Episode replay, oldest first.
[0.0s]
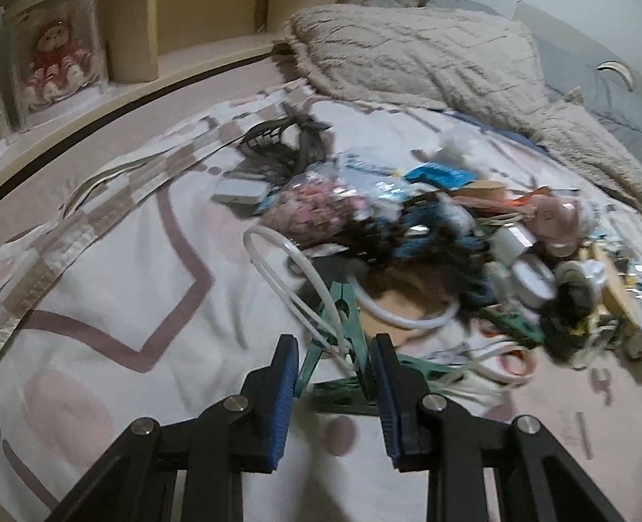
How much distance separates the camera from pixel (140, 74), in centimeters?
37.6 cm
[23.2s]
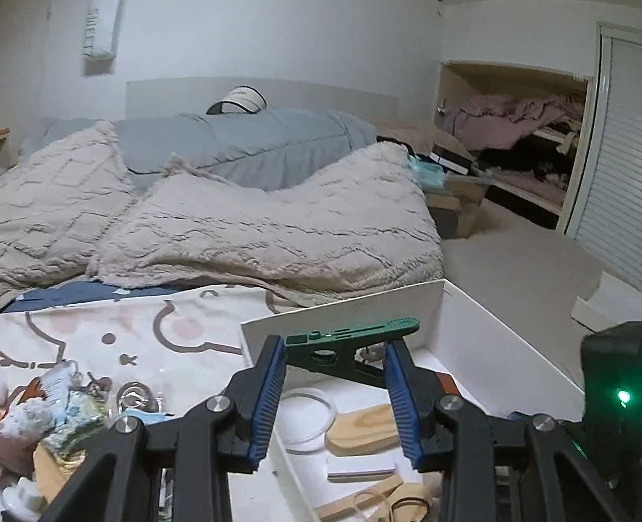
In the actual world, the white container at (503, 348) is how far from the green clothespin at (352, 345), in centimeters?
27.4 cm
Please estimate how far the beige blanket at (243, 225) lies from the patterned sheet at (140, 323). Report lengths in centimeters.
25.3 cm
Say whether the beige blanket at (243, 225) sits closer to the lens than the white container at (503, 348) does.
No
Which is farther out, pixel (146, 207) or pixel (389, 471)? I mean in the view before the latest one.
Pixel (146, 207)
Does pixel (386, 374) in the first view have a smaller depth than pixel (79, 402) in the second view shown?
Yes
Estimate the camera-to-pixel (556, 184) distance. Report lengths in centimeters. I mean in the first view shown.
38.7 cm
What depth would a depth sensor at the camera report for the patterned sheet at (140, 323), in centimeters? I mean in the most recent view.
40.8 cm
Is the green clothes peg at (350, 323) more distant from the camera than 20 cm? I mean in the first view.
No
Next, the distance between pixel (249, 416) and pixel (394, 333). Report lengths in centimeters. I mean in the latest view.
6.2 cm
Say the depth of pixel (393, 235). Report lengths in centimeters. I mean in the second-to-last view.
17.6 cm
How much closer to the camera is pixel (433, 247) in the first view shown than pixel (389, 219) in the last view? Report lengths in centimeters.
36.6 cm
